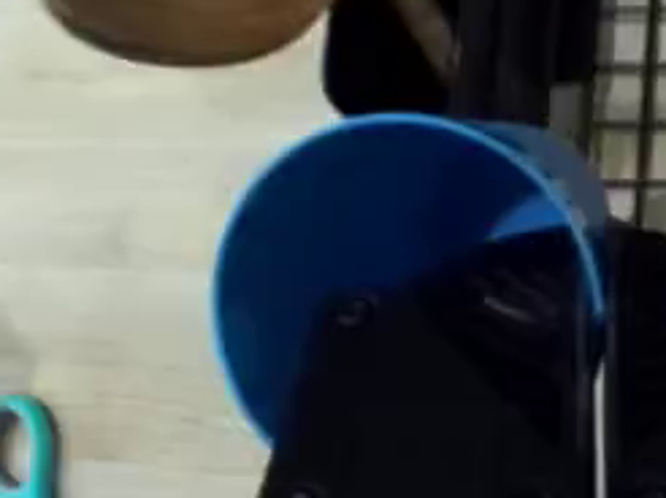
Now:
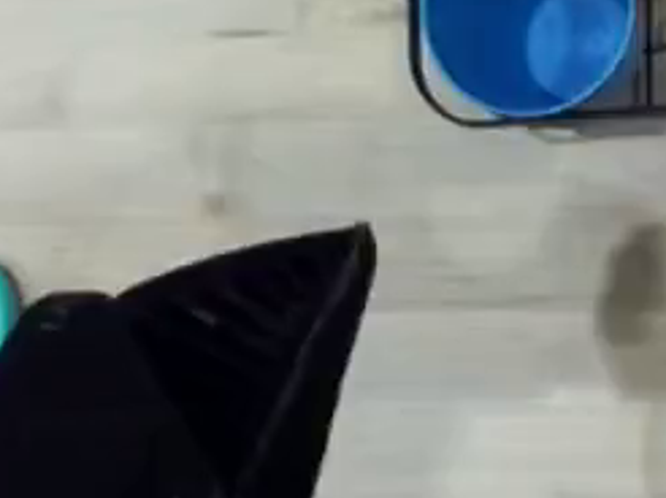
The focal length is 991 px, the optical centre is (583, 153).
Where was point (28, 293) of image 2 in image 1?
[69, 442]
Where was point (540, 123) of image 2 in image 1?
hidden
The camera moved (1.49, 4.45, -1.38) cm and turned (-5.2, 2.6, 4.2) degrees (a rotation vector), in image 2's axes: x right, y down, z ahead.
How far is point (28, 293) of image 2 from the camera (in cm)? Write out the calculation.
Match in image 1: (69, 442)
Lens distortion: small
Corrected for the turn = (69, 442) rotated by (5.2, -2.6, -4.2) degrees = (43, 391)
Disparity in y = 391 - 293 = 98 px
Pixels from centre = 391 - 153 = 238 px
Depth = (focal length * move down - pixels from centre * move ahead) / disparity = (991 * 4.45 - 238 * (-1.38)) / 98 = (4409.95 - (-328.44)) / 98 = 4738.39 / 98 = 48.4 cm
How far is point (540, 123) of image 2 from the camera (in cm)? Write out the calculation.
Match in image 1: hidden, so can't triangulate
Depth by eye: about 45.9 cm
